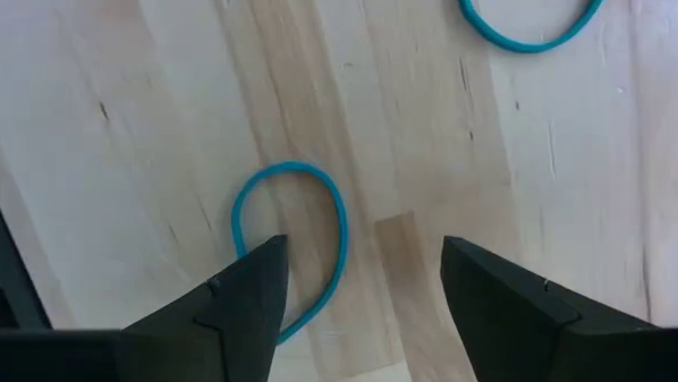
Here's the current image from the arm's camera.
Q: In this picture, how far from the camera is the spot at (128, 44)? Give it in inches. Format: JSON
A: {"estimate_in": 3}
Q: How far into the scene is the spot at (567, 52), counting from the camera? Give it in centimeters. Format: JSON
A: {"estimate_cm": 9}
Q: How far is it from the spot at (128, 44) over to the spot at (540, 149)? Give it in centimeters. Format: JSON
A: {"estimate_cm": 10}
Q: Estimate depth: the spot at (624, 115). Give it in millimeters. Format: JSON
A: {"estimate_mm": 92}
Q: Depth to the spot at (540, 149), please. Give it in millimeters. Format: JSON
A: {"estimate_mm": 88}
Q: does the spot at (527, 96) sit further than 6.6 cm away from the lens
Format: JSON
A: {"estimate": true}
